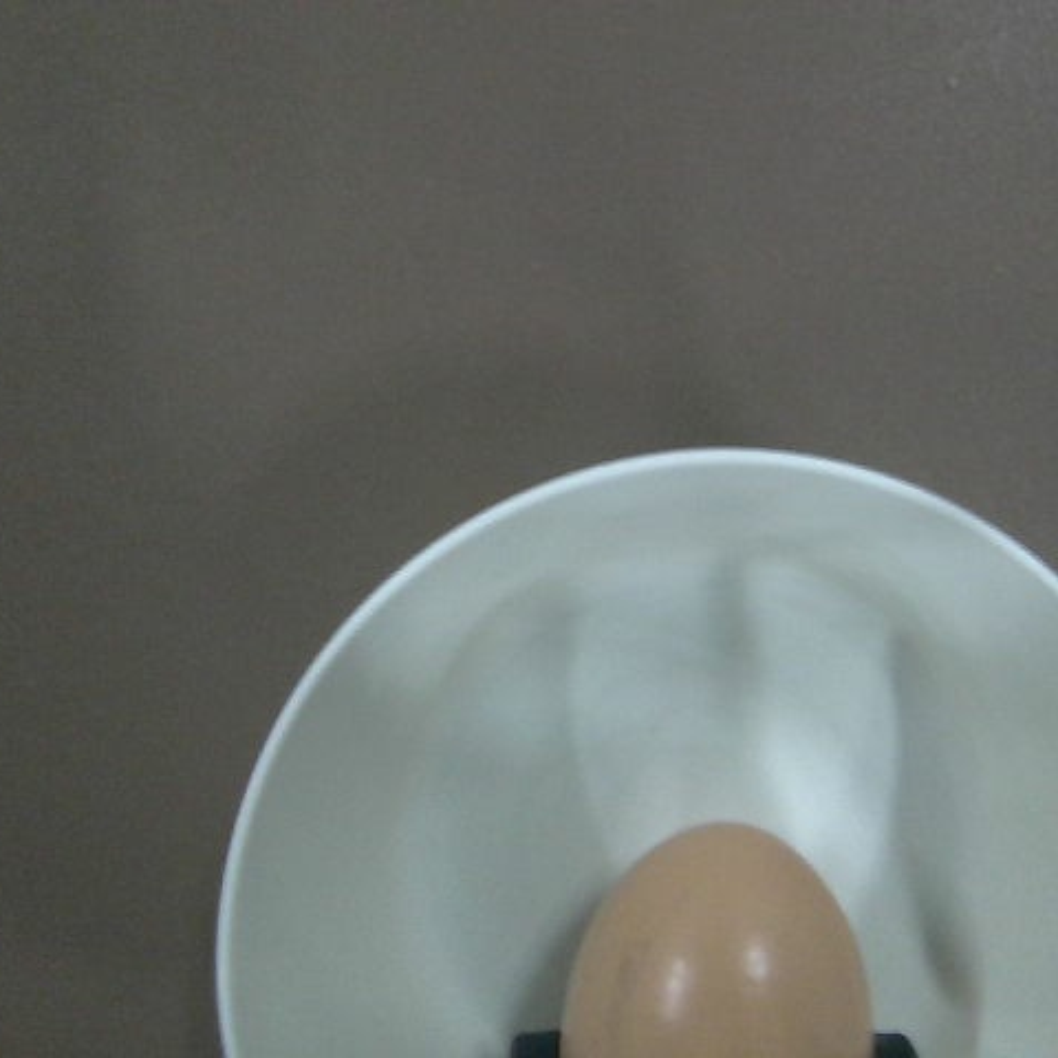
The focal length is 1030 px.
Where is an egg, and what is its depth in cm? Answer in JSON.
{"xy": [717, 953], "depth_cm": 14.0}
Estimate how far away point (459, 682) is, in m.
0.16
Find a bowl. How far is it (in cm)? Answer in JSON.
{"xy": [776, 640], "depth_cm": 16.4}
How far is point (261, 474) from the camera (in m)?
0.17
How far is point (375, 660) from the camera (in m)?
0.15
